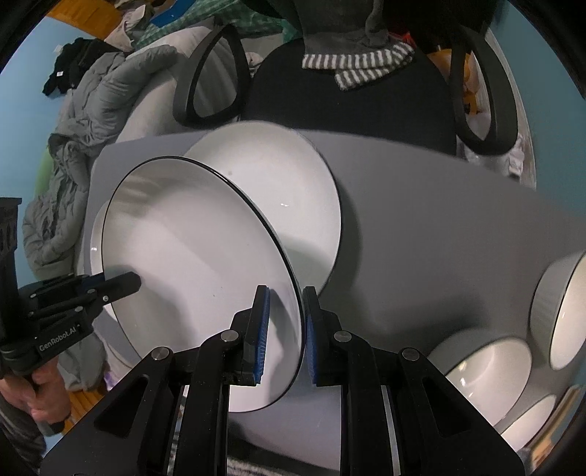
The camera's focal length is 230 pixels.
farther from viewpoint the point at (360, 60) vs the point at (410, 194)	the point at (360, 60)
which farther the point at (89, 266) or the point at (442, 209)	the point at (89, 266)
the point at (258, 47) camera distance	95.5 centimeters
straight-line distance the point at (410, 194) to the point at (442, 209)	3.1 centimeters
